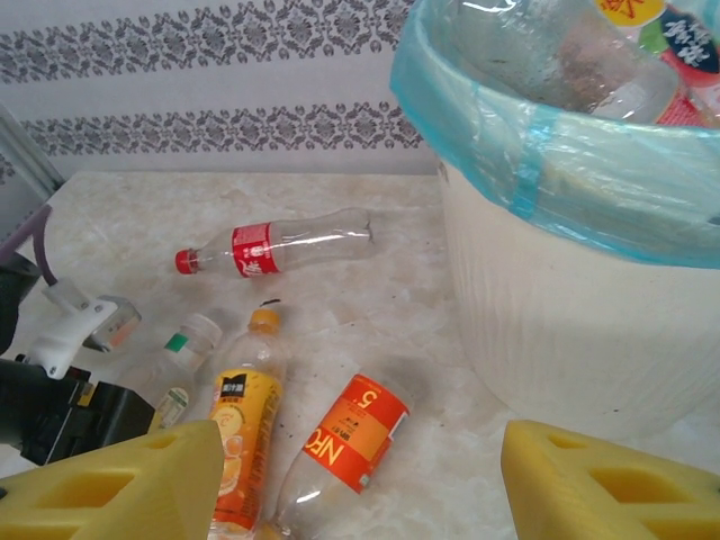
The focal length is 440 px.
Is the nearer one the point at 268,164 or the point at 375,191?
the point at 375,191

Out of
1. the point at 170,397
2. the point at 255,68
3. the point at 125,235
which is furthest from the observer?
the point at 125,235

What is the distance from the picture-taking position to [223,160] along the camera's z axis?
0.711 m

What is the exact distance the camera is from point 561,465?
70mm

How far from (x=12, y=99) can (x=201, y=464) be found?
2.918 ft

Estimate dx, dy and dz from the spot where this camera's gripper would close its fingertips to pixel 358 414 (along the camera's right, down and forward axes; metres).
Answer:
(-0.002, 0.074, 0.252)

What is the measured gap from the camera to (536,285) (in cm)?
23.3

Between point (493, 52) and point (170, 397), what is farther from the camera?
point (170, 397)

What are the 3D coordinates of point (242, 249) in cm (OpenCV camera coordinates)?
(-13.5, -2.9, 50.6)

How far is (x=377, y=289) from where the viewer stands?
0.504 m

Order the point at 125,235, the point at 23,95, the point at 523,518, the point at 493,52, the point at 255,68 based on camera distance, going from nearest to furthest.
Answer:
the point at 523,518
the point at 493,52
the point at 255,68
the point at 125,235
the point at 23,95

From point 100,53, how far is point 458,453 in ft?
2.251

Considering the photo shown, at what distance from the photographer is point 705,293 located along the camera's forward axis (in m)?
0.189

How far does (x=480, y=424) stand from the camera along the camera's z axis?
0.385 m

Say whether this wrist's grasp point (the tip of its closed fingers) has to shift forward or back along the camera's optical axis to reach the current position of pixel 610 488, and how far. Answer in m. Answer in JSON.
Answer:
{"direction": "back", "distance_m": 0.023}

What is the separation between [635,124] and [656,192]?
2.5 cm

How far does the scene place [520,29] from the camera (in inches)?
12.34

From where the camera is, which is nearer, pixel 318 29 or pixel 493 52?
pixel 493 52

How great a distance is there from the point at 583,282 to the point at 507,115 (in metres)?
0.090

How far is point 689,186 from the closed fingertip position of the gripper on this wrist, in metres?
0.138

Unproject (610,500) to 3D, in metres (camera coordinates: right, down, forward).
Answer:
(0.035, 0.031, 0.061)

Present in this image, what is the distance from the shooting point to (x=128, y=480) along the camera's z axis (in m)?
0.069

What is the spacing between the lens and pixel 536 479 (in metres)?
0.077

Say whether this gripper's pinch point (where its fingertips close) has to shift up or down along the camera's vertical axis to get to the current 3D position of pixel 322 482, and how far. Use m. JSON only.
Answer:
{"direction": "down", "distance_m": 0.119}

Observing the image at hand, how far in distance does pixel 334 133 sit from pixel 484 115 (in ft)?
1.557

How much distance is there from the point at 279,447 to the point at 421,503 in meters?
0.136

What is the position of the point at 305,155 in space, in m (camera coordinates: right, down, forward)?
(-0.083, -0.179, 0.667)
